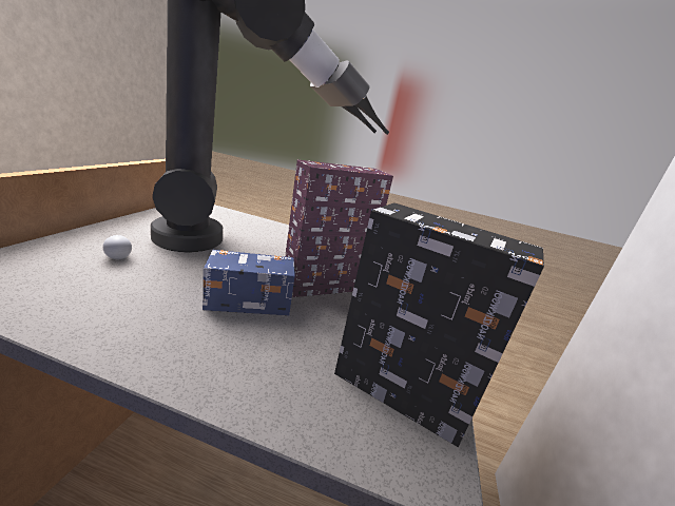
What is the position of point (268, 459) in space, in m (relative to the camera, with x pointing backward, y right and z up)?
(-0.312, -0.067, -0.199)

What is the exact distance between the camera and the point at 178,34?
1.711 feet

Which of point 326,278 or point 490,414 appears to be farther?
point 490,414

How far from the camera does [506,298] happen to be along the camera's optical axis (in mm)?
283

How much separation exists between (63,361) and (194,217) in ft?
1.082

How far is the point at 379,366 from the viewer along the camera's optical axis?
1.222 ft

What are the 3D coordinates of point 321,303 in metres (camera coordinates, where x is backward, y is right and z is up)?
(-0.561, -0.028, -0.087)

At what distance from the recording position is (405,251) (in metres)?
0.320

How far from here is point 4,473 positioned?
649 mm

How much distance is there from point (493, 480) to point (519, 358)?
0.743 m

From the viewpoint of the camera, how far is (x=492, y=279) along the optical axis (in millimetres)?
285

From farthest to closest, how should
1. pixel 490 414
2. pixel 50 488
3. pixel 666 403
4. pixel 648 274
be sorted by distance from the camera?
pixel 490 414 → pixel 50 488 → pixel 648 274 → pixel 666 403

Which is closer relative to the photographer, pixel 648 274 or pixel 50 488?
pixel 648 274

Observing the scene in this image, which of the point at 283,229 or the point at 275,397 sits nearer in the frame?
the point at 275,397

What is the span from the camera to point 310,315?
52.1 cm

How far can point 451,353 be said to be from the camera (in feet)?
1.058

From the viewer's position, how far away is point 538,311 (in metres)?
2.081

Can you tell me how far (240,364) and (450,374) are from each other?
246 millimetres

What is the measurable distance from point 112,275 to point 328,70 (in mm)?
513

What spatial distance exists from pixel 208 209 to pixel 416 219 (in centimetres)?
45.2

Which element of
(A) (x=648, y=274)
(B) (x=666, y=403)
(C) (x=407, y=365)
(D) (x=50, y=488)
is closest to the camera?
(C) (x=407, y=365)

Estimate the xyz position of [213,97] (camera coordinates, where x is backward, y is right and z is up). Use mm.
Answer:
(-590, -226, 284)

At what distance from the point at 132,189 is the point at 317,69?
510 millimetres
